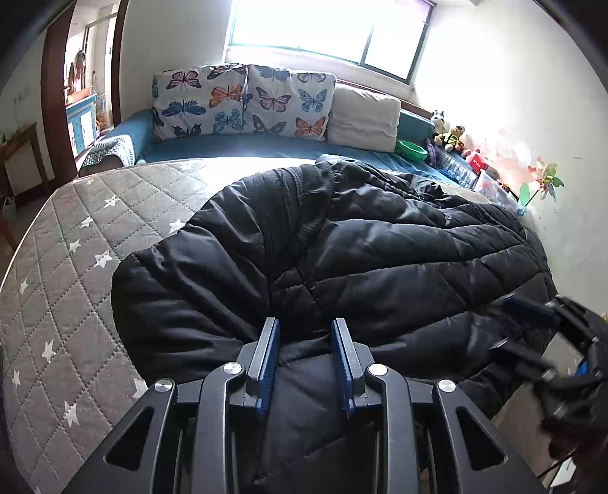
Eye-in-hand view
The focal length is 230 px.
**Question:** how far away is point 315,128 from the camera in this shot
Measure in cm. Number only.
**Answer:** 138

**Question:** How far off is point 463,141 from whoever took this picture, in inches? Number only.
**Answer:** 61

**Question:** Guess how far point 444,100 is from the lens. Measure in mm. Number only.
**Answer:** 1604

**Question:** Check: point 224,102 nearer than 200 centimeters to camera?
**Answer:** Yes

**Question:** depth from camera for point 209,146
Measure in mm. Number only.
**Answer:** 1116

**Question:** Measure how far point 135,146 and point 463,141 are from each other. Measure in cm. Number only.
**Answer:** 245

